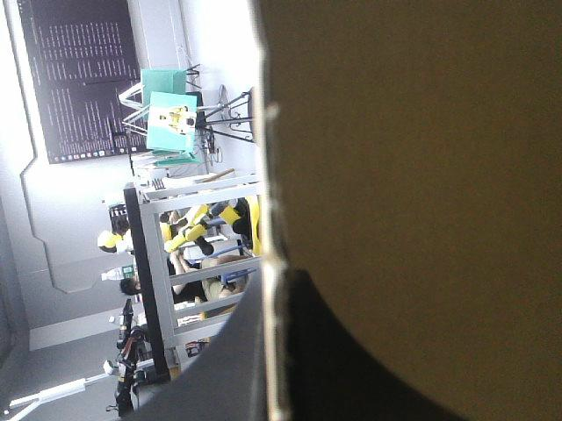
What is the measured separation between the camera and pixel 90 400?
4.386m

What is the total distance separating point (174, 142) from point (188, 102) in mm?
348

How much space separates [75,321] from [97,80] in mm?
3313

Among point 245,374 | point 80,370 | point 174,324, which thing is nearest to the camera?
point 245,374

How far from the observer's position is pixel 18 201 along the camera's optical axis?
572.7cm

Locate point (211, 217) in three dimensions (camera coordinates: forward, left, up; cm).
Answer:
(359.0, 54.9, -24.1)

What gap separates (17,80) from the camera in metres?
5.523

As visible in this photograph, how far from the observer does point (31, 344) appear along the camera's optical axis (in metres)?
5.838

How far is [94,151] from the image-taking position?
5.886m

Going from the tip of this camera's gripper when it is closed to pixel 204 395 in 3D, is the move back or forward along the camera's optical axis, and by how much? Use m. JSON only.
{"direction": "back", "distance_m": 0.056}

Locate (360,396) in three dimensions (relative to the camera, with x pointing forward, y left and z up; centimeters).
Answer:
(6.3, -1.2, -3.0)

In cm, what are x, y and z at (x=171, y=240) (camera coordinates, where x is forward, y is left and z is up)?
(371.0, 90.3, -44.4)

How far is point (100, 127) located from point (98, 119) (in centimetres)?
10.6

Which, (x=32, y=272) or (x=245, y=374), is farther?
(x=32, y=272)

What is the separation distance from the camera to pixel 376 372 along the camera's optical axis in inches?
2.80

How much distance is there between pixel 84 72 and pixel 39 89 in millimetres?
598

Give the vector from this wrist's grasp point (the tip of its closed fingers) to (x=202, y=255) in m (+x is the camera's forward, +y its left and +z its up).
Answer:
(4.207, 0.750, -0.636)

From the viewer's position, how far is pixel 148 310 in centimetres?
182.1

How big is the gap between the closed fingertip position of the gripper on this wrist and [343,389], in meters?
0.055

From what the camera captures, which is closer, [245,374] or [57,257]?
[245,374]

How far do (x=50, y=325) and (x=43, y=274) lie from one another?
73.5cm

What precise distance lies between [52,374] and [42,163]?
262.0cm

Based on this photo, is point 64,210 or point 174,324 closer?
point 174,324

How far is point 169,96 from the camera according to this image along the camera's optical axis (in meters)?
3.480

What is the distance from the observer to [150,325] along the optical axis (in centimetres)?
182.1

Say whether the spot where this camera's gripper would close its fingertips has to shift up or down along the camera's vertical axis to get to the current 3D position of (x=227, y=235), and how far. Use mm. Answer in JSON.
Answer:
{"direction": "down", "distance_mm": 454}

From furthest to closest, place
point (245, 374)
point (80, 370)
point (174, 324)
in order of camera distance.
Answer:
point (80, 370) → point (174, 324) → point (245, 374)
